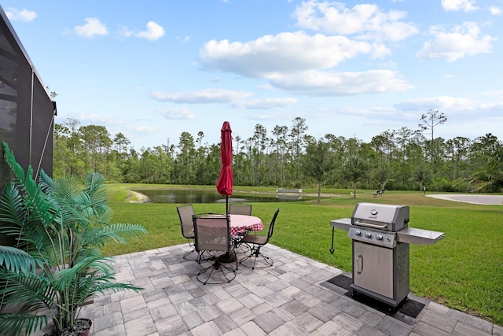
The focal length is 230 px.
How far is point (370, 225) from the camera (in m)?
2.731
